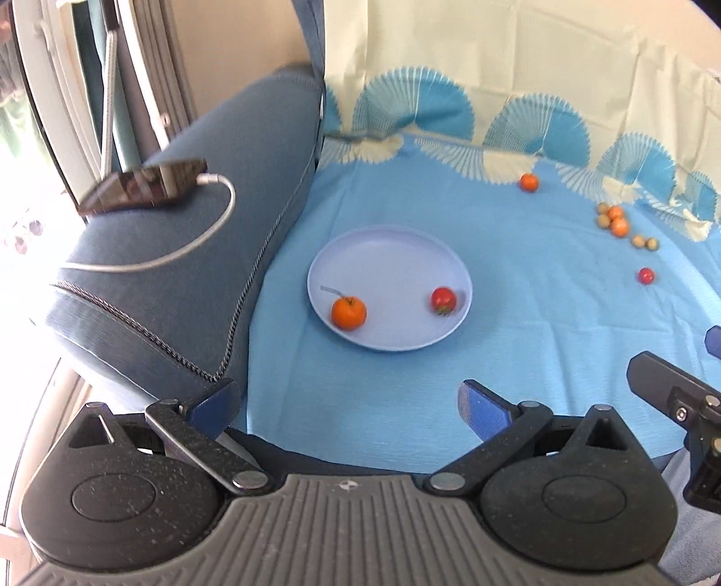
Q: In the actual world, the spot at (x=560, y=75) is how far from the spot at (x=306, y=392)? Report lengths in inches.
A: Roughly 30.7 inches in a straight line.
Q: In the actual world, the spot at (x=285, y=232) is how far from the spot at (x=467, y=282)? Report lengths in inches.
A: Roughly 10.4 inches in a straight line.
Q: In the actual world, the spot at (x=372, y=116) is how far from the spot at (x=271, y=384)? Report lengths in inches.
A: Roughly 22.7 inches in a straight line.
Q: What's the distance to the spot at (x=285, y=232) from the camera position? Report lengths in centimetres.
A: Depth: 47.8 centimetres.
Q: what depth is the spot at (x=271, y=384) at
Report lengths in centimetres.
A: The camera is 31.6 centimetres from the spot at (x=271, y=384).
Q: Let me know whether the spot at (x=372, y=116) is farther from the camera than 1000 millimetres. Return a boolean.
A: False
